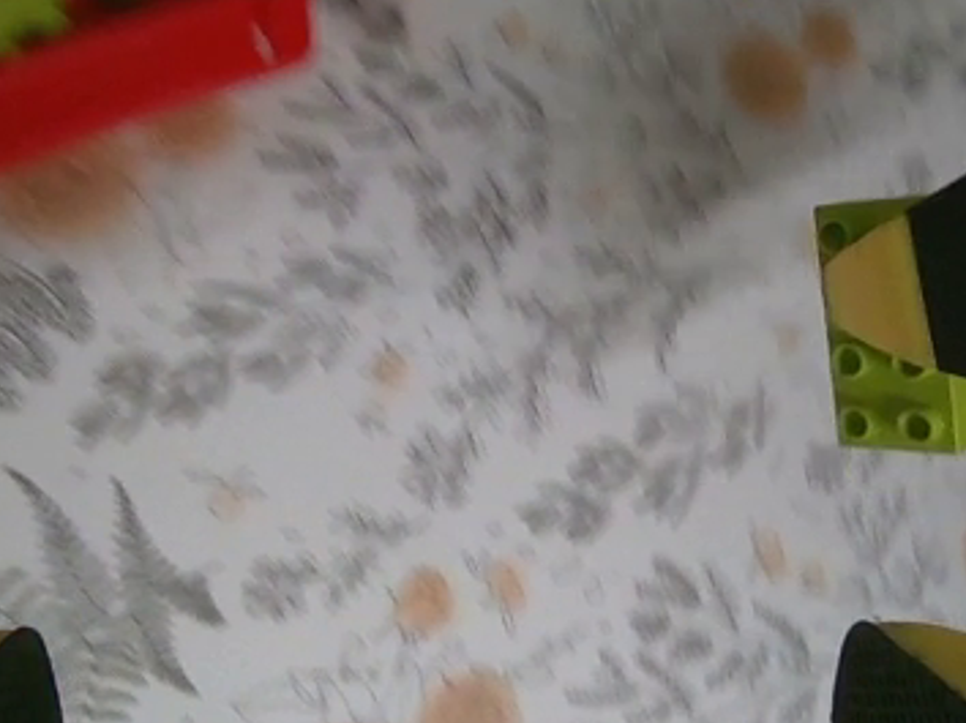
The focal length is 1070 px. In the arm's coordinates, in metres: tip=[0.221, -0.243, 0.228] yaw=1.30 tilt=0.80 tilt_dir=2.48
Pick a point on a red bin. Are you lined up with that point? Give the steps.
Red bin: pixel (85, 85)
Spot straight below the gripper: (150, 622)
Gap right in the image ≈ -0.029 m
Gap up in the image ≈ 0.134 m
Image right, in the arm's axes = (cos(yaw), sin(yaw)) = (cos(1.30), sin(1.30)) = (0.267, 0.964)
Image up, in the arm's axes = (-sin(yaw), cos(yaw)) = (-0.964, 0.267)
Move = gap right · image right + gap up · image up = -0.029 · (0.267, 0.964) + 0.134 · (-0.964, 0.267) = (-0.137, 0.008) m
Goal = tip + move = (0.221, -0.243) + (-0.137, 0.008) = (0.084, -0.235) m
Distance to move = √((-0.137)² + 0.008²) = 0.137 m
Lined up (within 0.02 m)? 0.137 ≥ 0.02, so no
